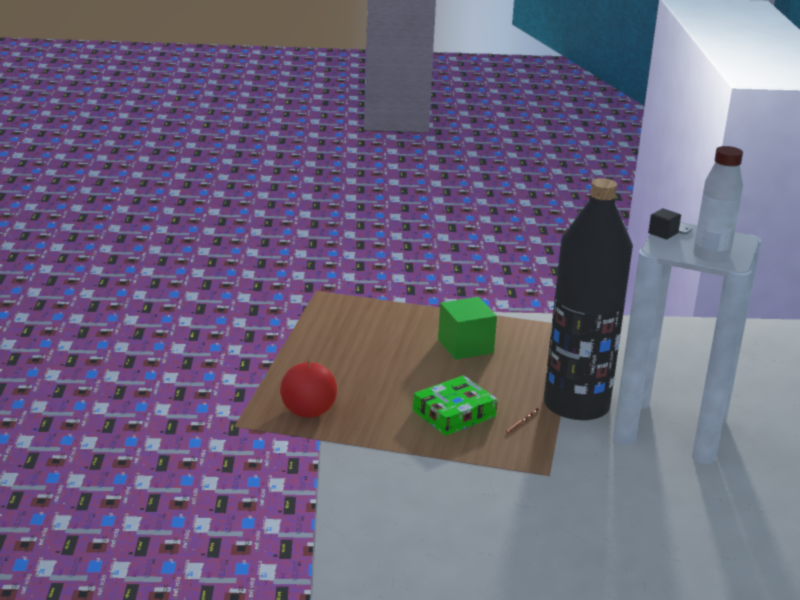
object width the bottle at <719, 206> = 4 cm
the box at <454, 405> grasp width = 9 cm
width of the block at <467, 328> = 9 cm
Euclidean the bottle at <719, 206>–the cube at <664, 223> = 9 cm
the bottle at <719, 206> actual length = 13 cm
